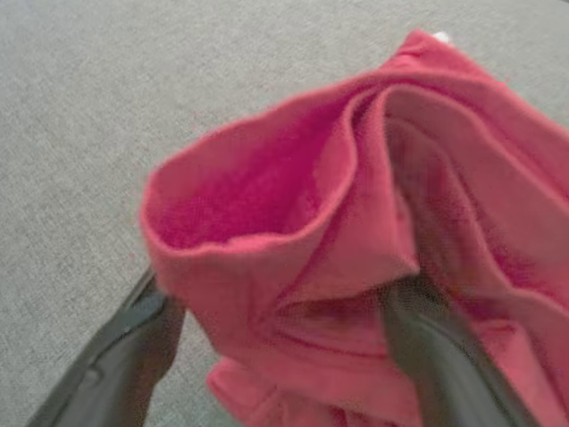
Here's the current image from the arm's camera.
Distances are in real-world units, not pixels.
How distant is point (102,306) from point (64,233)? About 3.8 cm.
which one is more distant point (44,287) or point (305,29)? Point (305,29).
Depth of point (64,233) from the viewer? About 16.6 cm.
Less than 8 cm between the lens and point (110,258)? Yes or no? No.
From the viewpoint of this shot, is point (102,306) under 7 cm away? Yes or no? No.
